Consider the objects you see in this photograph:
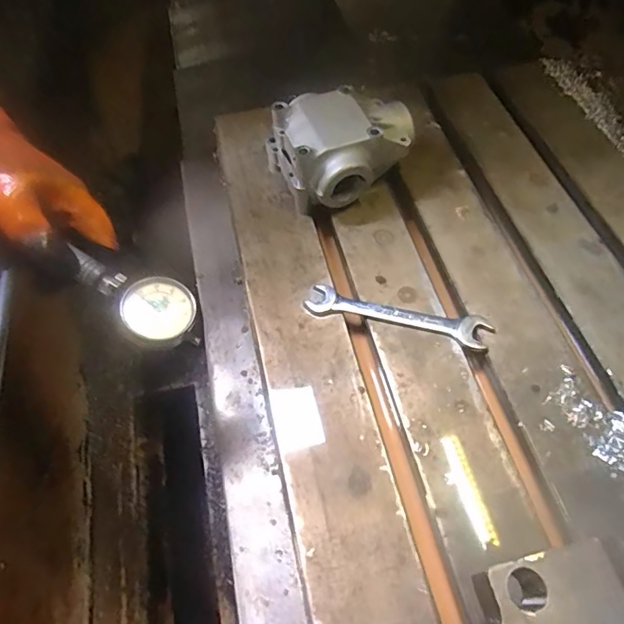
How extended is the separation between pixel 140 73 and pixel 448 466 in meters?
1.362

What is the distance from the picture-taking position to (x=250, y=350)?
21.86 inches

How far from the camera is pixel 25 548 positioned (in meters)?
0.723

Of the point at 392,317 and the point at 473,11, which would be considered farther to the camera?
the point at 473,11

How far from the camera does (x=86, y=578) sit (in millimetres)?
816

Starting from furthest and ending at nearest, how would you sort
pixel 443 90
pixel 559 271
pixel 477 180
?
pixel 443 90 > pixel 477 180 > pixel 559 271

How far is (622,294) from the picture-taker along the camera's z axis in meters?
0.480

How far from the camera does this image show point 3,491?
2.338 feet

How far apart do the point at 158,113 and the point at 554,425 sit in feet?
4.394

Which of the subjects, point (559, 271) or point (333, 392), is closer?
point (333, 392)

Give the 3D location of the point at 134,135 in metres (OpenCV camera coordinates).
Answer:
(-0.516, -0.514, 1.389)

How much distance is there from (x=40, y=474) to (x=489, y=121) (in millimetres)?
863

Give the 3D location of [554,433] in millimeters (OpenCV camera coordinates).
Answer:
(207, 103, 412)

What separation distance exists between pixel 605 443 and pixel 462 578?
0.166 m

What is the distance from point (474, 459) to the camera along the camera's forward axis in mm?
407

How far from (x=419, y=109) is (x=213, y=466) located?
70.6 cm

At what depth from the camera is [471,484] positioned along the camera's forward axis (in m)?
0.395

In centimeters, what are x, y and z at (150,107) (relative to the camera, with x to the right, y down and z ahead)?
(-46.4, -58.7, 136.9)

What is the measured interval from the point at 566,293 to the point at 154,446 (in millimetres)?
794

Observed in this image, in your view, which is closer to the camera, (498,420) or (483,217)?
(498,420)

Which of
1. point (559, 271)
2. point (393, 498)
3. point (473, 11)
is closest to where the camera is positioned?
point (393, 498)

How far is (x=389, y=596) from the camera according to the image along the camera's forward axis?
1.179ft

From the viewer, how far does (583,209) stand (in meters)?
0.543
